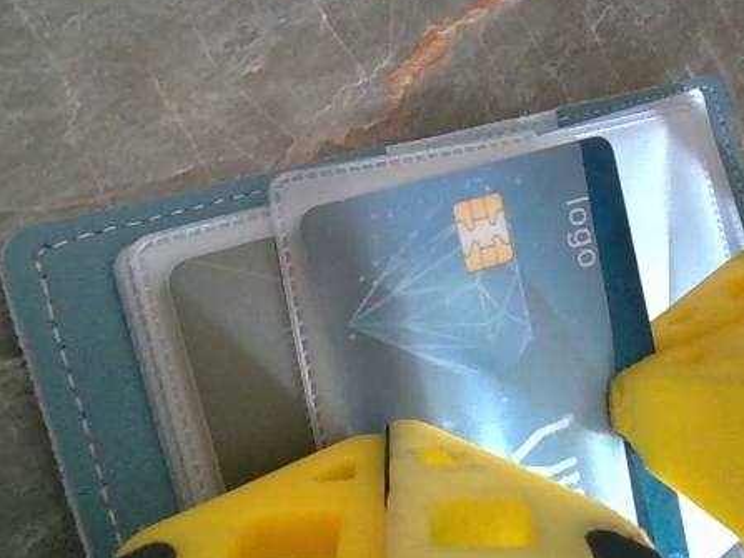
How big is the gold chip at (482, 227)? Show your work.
Actual span ≈ 1.1 cm
Endpoints: (476, 196), (491, 266)
Span in pixels = sqrt((491 - 476)^2 + (266 - 196)^2) = 72 px
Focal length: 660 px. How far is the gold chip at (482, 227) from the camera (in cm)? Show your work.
Depth = focal length * actual span / span in pixels = 660 * 1.1 / 72 = 10.1 cm
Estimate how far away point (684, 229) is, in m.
0.147
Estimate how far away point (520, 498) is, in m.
0.070
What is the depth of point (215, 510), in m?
0.069
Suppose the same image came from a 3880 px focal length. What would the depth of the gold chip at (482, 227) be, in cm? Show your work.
Depth = focal length * actual span / span in pixels = 3880 * 1.1 / 72 = 59.3 cm
